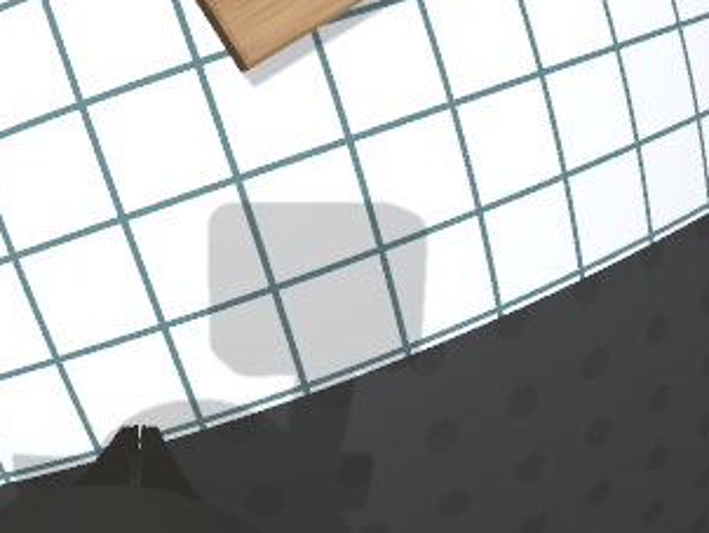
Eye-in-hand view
Checking: how far is pixel (292, 254) from pixel (88, 144)? Reply in plain English. -> The 3D distance between pixel (292, 254) and pixel (88, 144) comes to 7.2cm.
Guess how far pixel (292, 254) is from the lens. Reply in plain English. -> The camera sees pixel (292, 254) at a depth of 20.1cm.
What distance separates pixel (458, 165) from the camera? Reply in plain English. -> Relative to the camera, pixel (458, 165) sits at a depth of 20.9cm.
Which is closer to where the photo was taken from, pixel (402, 473) or pixel (113, 198)? Reply in plain English. -> Between pixel (402, 473) and pixel (113, 198), the one that comes first in depth is pixel (113, 198).
In this picture, how far from the camera is pixel (88, 144)? Reply in plain English. -> Looking through the camera, pixel (88, 144) is about 17.4cm away.
In three-dimensional space, how far apart are pixel (113, 198) and pixel (402, 473)? Reply in plain English. -> As the crow flies, pixel (113, 198) to pixel (402, 473) is 14.6cm.
